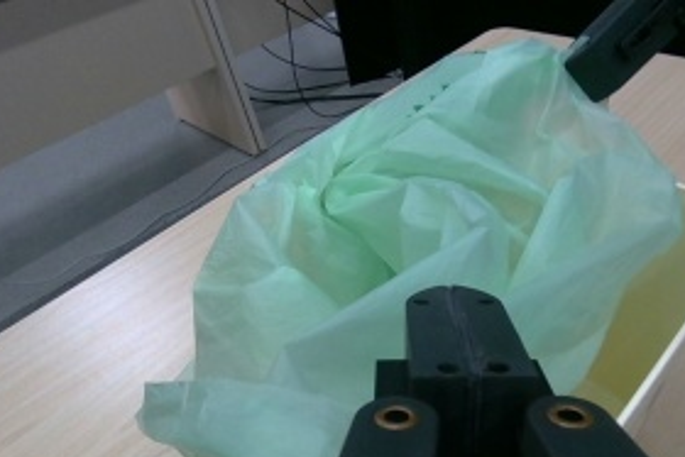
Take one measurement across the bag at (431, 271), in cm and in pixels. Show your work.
True size ≈ 19.0 cm
Edges: (158, 439), (642, 142)
Apparent size = sqrt((642 - 158)^2 + (439 - 142)^2) = 568 px
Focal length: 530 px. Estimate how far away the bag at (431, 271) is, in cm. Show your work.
Depth = focal length * true size / apparent size = 530 * 19.0 / 568 = 17.7 cm
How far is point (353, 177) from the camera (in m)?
0.205
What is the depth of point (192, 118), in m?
2.044
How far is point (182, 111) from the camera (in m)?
2.063
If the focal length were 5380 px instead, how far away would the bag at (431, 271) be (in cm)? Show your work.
Depth = focal length * true size / apparent size = 5380 * 19.0 / 568 = 180.0 cm
